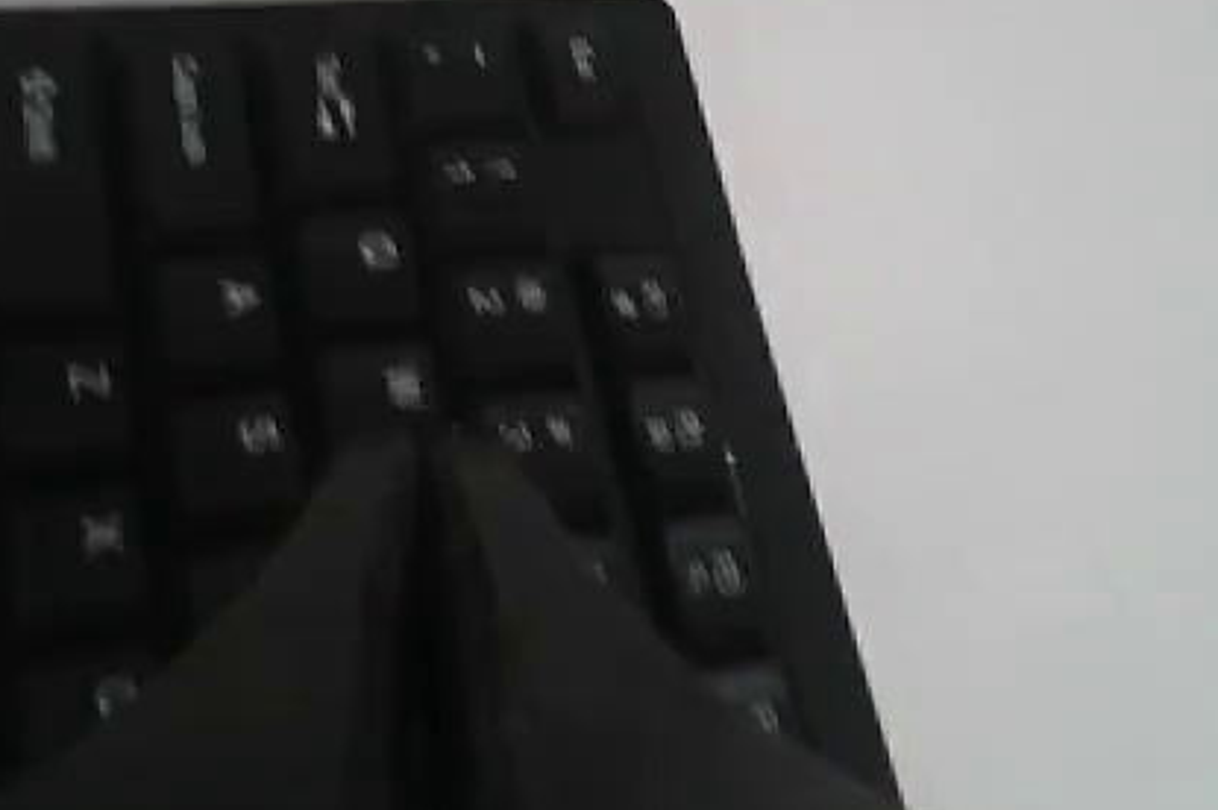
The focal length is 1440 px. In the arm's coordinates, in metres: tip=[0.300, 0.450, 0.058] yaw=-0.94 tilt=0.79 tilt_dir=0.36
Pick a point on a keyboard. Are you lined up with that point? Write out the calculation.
Keyboard: pixel (16, 306)
Spot straight below the gripper: (262, 676)
Error right in the picture ≈ -0.034 m
Error up in the picture ≈ 0.040 m
Picture right, in the arm's axes = (cos(yaw), sin(yaw)) = (cos(-0.94), sin(-0.94)) = (0.590, -0.808)
Picture up, in the arm's axes = (-sin(yaw), cos(yaw)) = (0.808, 0.590)
Move = error right · picture right + error up · picture up = -0.034 · (0.590, -0.808) + 0.040 · (0.808, 0.590) = (0.012, 0.051) m
New position = tip + move = (0.300, 0.450) + (0.012, 0.051) = (0.312, 0.501) m
Distance to move = √(0.012² + 0.051²) = 0.052 m
Lined up (within 0.02 m)? 0.052 ≥ 0.02, so no
